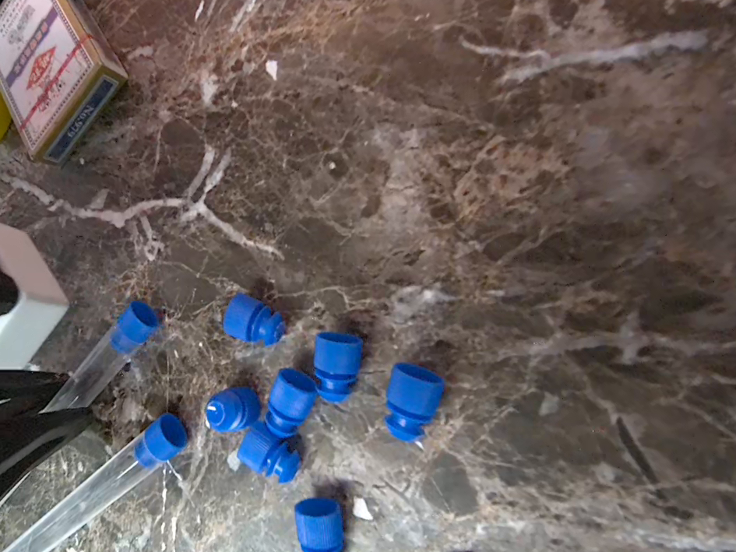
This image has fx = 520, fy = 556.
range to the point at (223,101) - 0.215 m
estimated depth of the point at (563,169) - 0.177 m
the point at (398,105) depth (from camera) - 0.194 m
